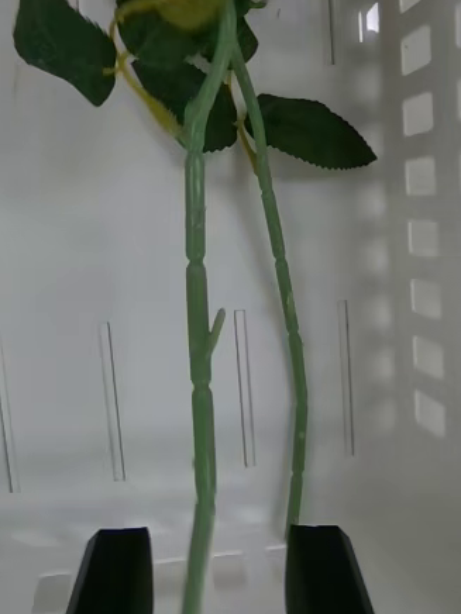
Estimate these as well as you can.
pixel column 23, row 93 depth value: 8.5 in.
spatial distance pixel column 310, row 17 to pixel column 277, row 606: 9.5 in.
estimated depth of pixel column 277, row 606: 8.9 in.
